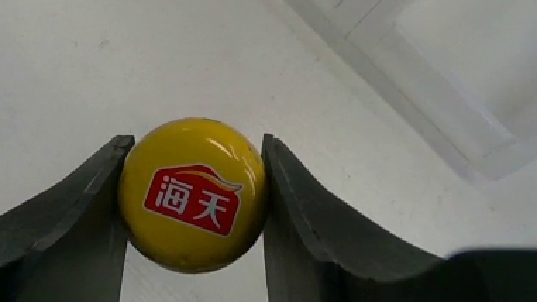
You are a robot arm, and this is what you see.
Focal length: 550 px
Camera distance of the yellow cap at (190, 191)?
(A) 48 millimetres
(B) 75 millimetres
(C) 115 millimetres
C
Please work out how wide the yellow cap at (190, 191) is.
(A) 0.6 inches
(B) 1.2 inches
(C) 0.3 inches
B
